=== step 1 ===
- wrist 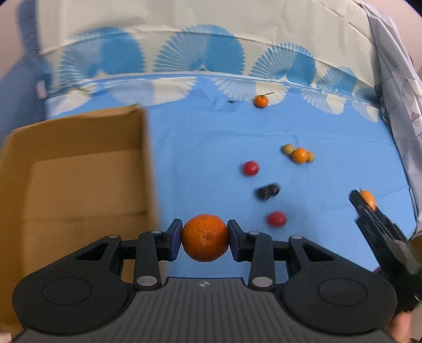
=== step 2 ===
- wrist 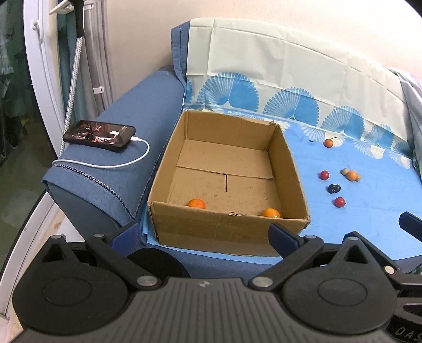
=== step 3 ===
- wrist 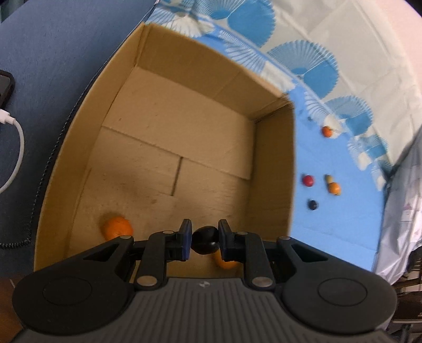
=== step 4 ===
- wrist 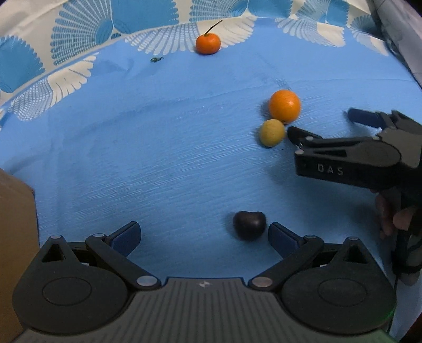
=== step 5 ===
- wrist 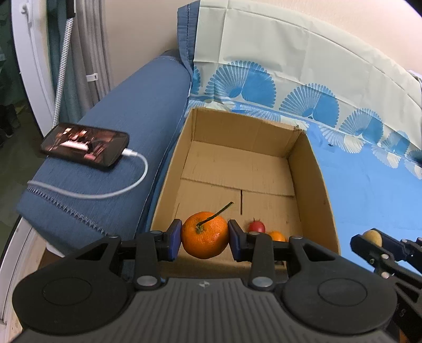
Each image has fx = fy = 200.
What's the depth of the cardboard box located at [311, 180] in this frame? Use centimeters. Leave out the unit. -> 36.8
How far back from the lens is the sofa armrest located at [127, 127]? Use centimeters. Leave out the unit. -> 33.0
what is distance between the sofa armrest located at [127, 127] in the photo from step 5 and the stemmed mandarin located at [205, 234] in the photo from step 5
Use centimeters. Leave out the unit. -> 28.1
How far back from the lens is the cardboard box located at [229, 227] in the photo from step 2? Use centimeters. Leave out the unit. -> 32.1
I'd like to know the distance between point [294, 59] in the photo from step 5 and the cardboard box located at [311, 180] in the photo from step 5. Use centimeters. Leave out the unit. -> 47.9
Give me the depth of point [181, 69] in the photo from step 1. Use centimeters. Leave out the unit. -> 51.0
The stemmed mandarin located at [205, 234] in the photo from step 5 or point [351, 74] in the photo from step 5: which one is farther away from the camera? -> point [351, 74] in the photo from step 5
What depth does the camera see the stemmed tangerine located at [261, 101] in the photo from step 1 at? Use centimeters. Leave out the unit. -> 48.6
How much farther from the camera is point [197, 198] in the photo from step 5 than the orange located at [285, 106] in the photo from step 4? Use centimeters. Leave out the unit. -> 21.3
